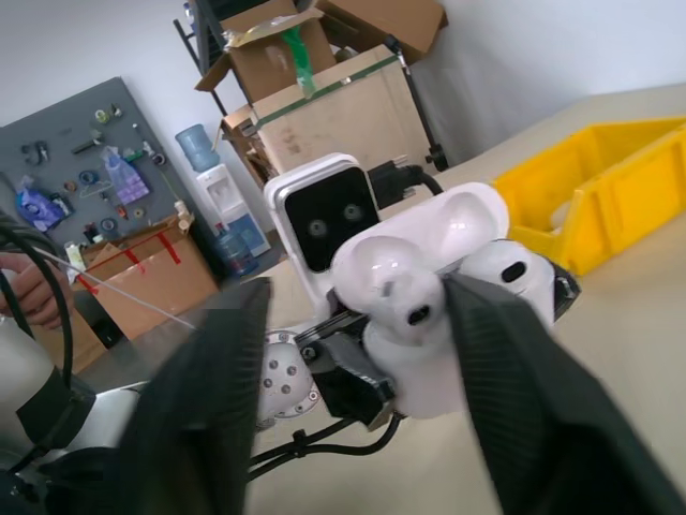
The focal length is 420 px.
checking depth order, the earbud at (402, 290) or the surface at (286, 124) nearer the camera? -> Should be the earbud at (402, 290).
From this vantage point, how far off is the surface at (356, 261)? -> 10.5 centimetres from the camera.
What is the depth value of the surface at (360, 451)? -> About 27.5 centimetres from the camera.
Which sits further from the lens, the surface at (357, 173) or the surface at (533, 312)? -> The surface at (357, 173) is deeper.
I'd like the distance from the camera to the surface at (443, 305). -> Around 9.8 centimetres.
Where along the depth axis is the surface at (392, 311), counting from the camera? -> 9.9 centimetres or so.
